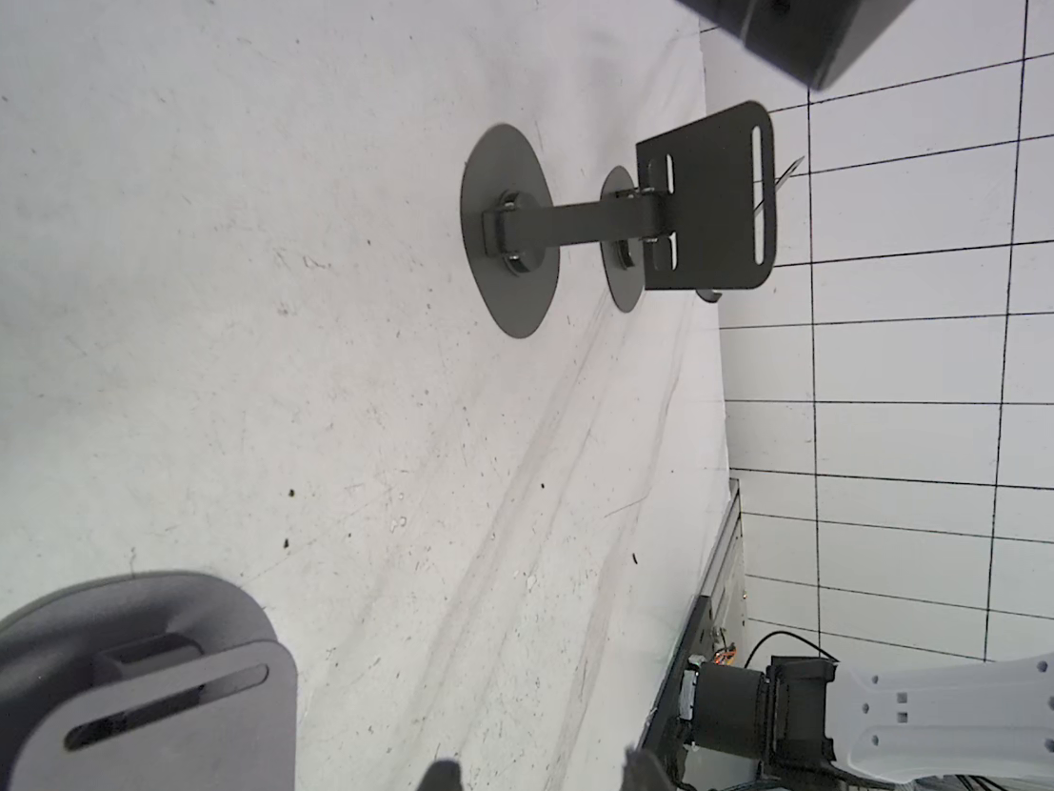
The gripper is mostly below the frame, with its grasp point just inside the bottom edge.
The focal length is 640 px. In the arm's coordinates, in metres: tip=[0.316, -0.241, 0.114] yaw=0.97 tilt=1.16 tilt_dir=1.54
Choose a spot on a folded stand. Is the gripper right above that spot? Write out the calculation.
Folded stand: pixel (125, 784)
Where the gripper would land: (174, 691)
Offset right in the picture ≈ -0.010 m
Offset up in the picture ≈ -0.014 m
Picture right, in the arm's axes = (cos(yaw), sin(yaw)) = (cos(0.97), sin(0.97)) = (0.565, 0.825)
Picture up, in the arm's axes = (-sin(yaw), cos(yaw)) = (-0.825, 0.565)
Move = offset right × picture right + offset up × picture up = -0.010 × (0.565, 0.825) + (-0.014) × (-0.825, 0.565) = (0.006, -0.016) m
New position = tip + move = (0.316, -0.241) + (0.006, -0.016) = (0.322, -0.257) m
Length of the move = √(0.006² + (-0.016)²) = 0.017 m
Lined up (within 0.02 m)? 0.017 < 0.02, so yes
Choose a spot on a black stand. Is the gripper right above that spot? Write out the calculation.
Black stand: pixel (571, 224)
Where the gripper would land: (174, 691)
Offset right in the picture ≈ 0.154 m
Offset up in the picture ≈ 0.132 m
Picture right, in the arm's axes = (cos(yaw), sin(yaw)) = (cos(0.97), sin(0.97)) = (0.565, 0.825)
Picture up, in the arm's axes = (-sin(yaw), cos(yaw)) = (-0.825, 0.565)
Move = offset right × picture right + offset up × picture up = 0.154 × (0.565, 0.825) + 0.132 × (-0.825, 0.565) = (-0.022, 0.202) m
New position = tip + move = (0.316, -0.241) + (-0.022, 0.202) = (0.294, -0.039) m
Length of the move = √((-0.022)² + 0.202²) = 0.203 m
Lined up (within 0.02 m)? 0.203 ≥ 0.02, so no
